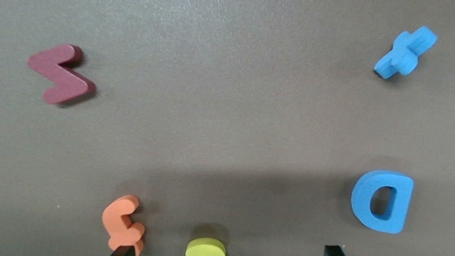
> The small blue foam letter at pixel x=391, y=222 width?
29 mm
